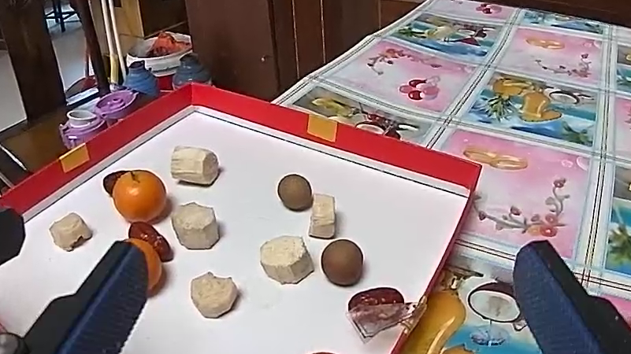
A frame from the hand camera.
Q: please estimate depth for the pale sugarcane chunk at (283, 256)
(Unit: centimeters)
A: ~25.3 cm
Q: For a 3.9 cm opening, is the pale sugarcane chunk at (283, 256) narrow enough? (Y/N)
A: Y
